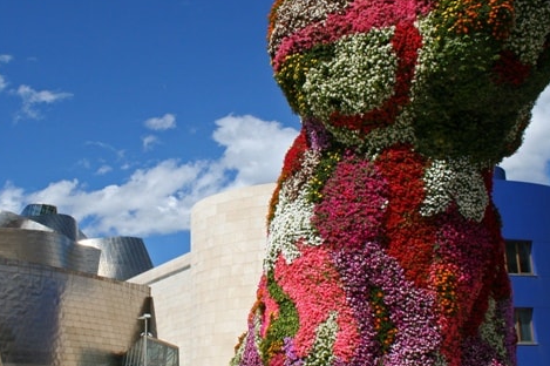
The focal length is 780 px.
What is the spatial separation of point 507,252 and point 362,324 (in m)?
22.3

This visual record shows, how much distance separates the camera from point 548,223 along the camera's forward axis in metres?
31.1

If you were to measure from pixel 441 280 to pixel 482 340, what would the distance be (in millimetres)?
1187

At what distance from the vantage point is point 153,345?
40.5 m

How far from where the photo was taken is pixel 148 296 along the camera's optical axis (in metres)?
44.7

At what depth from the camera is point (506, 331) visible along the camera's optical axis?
1057 cm

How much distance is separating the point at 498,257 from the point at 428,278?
1.53 metres

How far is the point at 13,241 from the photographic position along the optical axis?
49027 mm

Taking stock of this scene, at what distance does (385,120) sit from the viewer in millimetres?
9815

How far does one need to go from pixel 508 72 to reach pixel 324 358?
3981 mm

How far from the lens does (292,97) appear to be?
34.2 ft

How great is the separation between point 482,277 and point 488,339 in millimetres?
863

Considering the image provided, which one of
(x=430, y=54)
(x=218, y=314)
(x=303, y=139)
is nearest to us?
(x=430, y=54)

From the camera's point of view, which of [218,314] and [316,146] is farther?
[218,314]

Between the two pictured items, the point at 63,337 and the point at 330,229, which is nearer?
the point at 330,229

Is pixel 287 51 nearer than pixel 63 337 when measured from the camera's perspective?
Yes

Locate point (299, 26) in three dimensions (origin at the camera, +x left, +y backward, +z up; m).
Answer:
(-0.31, -10.15, 2.03)

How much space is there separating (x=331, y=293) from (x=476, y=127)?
9.04 ft

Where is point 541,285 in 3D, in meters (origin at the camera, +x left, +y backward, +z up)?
(-9.98, -30.39, -3.87)

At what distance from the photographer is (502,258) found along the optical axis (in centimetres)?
1071

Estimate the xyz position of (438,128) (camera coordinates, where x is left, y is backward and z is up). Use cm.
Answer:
(-200, -982, 67)

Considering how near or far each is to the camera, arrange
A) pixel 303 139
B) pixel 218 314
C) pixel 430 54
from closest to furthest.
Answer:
pixel 430 54 < pixel 303 139 < pixel 218 314

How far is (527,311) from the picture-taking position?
99.4 feet
